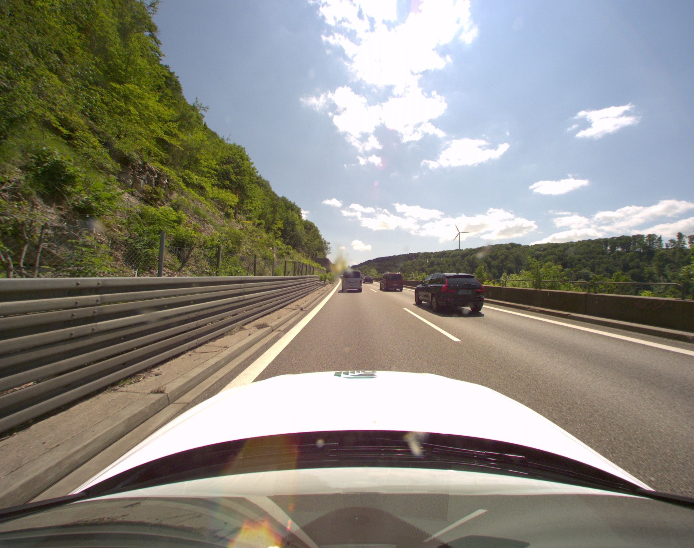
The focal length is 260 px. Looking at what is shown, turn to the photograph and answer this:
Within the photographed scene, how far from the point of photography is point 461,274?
9778 mm

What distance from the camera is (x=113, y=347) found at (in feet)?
10.5

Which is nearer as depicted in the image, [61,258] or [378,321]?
[61,258]

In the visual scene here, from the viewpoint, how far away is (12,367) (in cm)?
229

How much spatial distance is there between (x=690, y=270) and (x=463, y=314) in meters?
9.58

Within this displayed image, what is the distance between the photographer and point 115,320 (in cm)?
324

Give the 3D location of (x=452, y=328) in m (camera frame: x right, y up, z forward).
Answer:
(2.81, -1.56, 7.29)

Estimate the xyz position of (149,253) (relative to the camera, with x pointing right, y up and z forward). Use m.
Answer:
(-5.55, 0.52, 7.13)

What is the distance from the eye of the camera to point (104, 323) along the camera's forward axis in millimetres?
3083

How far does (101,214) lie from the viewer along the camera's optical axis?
587cm

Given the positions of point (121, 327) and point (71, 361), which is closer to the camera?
point (71, 361)

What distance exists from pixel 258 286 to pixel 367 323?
11.7 ft

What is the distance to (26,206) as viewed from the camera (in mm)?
4344

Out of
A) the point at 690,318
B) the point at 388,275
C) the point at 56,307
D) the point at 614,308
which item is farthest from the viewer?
the point at 388,275

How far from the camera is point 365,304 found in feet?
44.3

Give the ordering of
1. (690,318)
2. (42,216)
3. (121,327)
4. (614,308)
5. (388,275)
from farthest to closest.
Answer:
1. (388,275)
2. (614,308)
3. (690,318)
4. (42,216)
5. (121,327)

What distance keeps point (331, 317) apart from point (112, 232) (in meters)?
6.63

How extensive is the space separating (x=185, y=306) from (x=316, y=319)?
15.5 feet

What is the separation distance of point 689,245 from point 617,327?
25.4 feet

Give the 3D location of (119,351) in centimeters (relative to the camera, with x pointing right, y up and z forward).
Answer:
(-292, -99, 326)

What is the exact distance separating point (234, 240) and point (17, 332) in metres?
11.3

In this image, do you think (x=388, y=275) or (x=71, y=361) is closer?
(x=71, y=361)

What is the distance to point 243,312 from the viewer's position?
7.43 m
